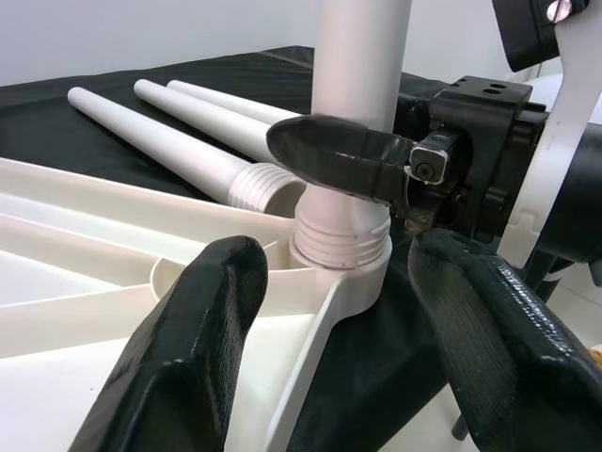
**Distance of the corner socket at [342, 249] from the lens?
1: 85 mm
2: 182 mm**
2

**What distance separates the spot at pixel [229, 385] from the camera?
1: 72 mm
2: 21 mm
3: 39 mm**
1

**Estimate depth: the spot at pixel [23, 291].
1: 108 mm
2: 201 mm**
2

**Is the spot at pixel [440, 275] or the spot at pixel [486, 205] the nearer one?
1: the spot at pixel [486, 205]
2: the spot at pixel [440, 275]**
2

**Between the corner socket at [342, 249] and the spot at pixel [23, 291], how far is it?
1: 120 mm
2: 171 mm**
2

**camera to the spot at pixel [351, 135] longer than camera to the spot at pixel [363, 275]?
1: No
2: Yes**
1

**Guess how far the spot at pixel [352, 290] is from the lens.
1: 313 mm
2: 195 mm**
2

